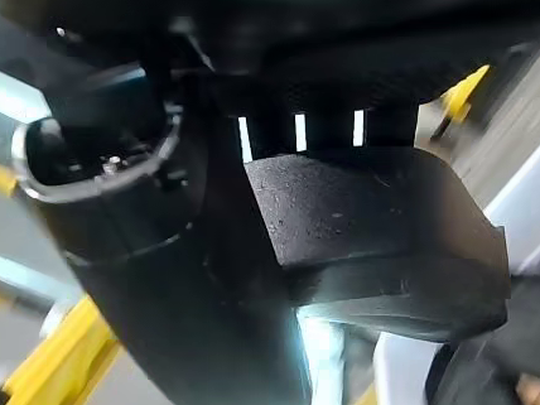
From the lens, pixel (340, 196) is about 9.2 centimeters away.
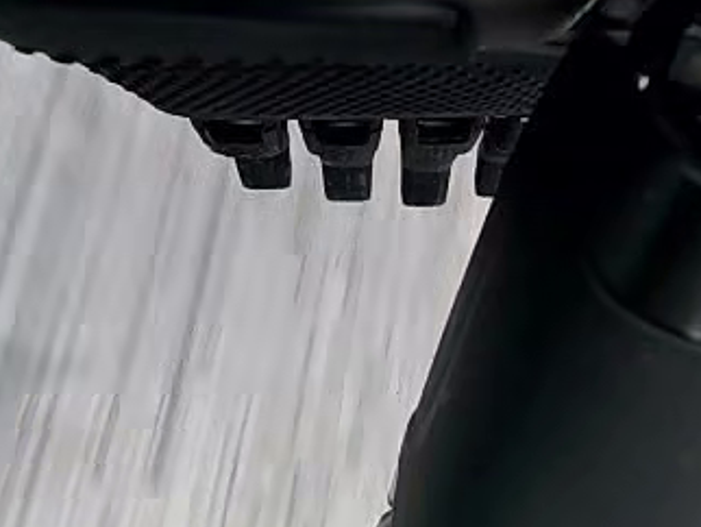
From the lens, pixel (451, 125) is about 11.4 centimeters away.
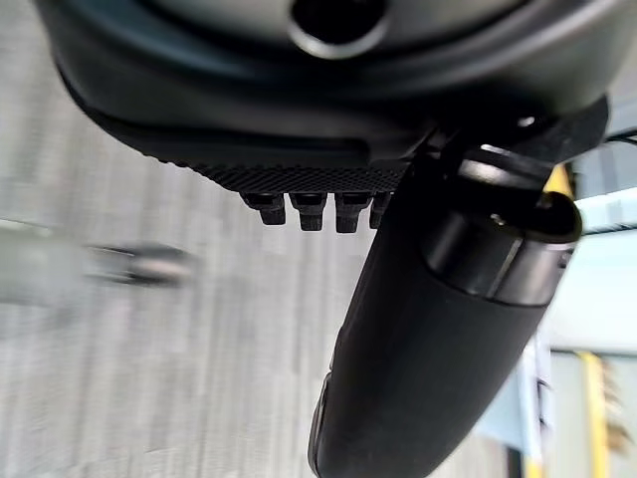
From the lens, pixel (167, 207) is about 58.3 centimeters away.
